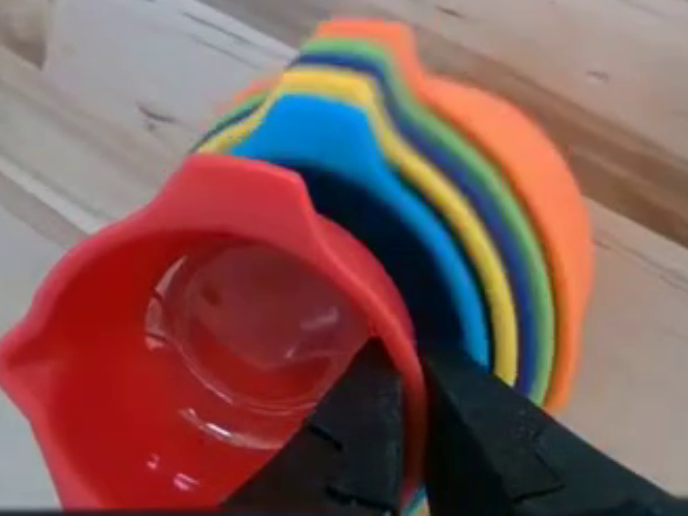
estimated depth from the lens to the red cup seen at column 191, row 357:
12.3 cm
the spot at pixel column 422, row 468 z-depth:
9.1 cm
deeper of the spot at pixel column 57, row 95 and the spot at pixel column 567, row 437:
the spot at pixel column 57, row 95
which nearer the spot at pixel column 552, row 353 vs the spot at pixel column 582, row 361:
the spot at pixel column 552, row 353
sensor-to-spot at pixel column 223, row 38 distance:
18.7 cm
